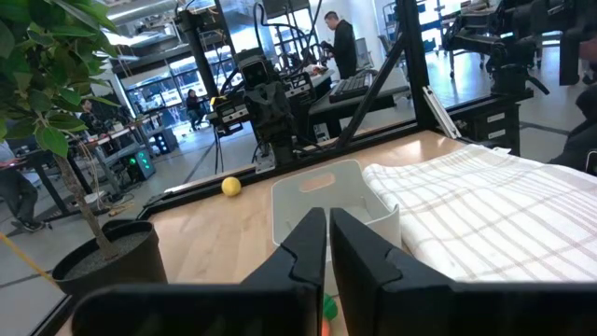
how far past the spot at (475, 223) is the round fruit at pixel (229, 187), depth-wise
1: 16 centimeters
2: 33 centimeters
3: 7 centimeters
2
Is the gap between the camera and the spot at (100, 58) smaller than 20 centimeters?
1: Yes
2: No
2
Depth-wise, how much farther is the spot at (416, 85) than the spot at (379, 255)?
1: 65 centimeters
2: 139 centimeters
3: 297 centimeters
1
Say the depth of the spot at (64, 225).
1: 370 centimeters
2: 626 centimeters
1
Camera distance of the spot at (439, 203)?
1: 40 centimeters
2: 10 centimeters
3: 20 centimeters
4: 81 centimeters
1
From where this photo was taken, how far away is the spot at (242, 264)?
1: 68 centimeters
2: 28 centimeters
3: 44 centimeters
3
